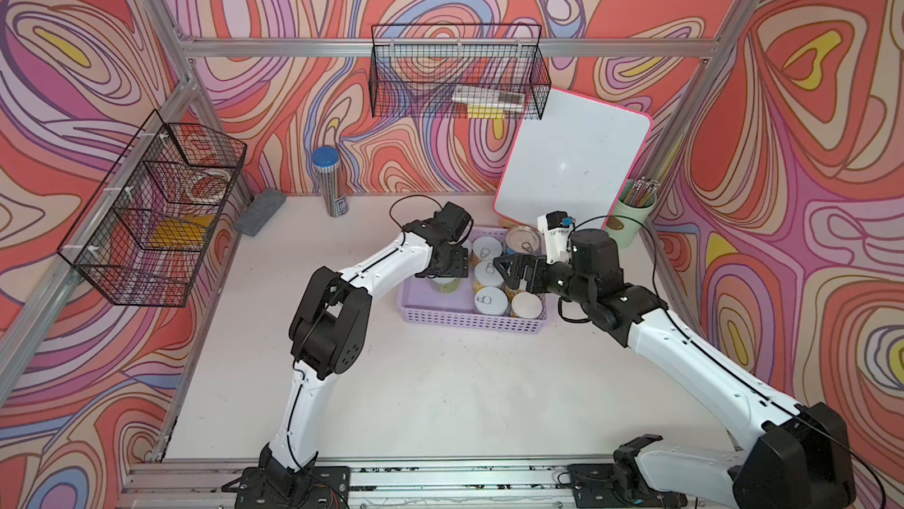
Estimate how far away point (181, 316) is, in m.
0.922
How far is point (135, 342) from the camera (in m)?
0.800
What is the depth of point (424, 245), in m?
0.690
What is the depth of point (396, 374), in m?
0.905
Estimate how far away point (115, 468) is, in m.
0.744
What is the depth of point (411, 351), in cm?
92.6
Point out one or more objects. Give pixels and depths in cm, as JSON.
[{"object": "yellow item in left basket", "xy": [178, 232], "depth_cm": 72.8}]
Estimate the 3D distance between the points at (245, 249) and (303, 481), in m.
0.654
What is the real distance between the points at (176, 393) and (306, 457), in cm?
45.3
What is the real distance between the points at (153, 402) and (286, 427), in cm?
42.4
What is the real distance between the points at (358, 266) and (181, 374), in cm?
62.7
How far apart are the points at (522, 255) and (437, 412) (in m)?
0.381
